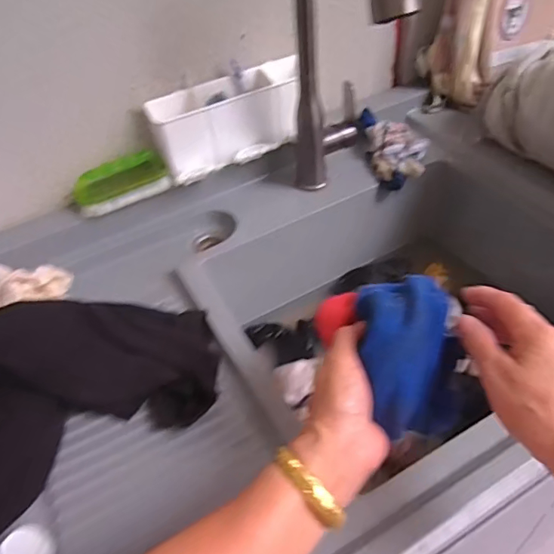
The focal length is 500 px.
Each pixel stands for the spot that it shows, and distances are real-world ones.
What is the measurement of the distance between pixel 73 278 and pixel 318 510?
528 millimetres

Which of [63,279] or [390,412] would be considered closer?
[390,412]

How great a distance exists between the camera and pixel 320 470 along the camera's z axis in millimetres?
334

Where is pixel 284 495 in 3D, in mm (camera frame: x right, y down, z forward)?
(5, 144, 326)

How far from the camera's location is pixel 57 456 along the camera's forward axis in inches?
20.39

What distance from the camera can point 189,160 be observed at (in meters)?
0.738

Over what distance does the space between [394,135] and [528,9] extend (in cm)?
32.6

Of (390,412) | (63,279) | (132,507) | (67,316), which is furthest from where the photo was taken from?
(63,279)

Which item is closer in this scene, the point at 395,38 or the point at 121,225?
the point at 121,225

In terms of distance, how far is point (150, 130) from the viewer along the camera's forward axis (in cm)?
74.6

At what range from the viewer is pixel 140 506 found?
49.0 cm

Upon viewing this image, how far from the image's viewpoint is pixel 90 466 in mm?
513

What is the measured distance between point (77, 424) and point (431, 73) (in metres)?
0.797

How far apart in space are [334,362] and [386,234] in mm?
528

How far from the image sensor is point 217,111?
0.725m

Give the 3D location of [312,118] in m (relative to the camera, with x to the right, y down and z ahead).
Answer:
(0.052, -0.231, 0.725)

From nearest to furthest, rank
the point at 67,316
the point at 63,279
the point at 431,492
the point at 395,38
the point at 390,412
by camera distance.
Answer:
the point at 390,412 → the point at 431,492 → the point at 67,316 → the point at 63,279 → the point at 395,38

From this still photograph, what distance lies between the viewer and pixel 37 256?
2.317 ft

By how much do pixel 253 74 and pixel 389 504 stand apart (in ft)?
2.014

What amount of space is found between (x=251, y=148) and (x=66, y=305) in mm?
357

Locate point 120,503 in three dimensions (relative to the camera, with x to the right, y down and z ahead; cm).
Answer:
(-15.4, 22.3, 48.6)

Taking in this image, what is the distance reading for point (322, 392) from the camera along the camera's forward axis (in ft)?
1.207

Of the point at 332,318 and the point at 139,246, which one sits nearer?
the point at 332,318
